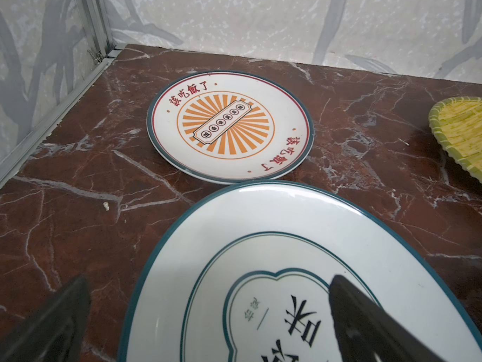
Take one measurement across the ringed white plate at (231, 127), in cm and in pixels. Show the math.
True size ≈ 17.7 cm
Edge pixels: (149, 136), (309, 116)
Apparent size = sqrt((309 - 149)^2 + (136 - 116)^2) = 161 px
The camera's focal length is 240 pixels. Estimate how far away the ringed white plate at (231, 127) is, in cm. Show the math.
Distance = focal length * true size / apparent size = 240 * 17.7 / 161 = 26.4 cm
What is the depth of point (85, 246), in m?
0.181
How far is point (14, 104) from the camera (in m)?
0.299
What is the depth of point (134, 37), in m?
0.438
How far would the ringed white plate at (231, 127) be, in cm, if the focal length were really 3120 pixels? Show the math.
Distance = focal length * true size / apparent size = 3120 * 17.7 / 161 = 343.0 cm
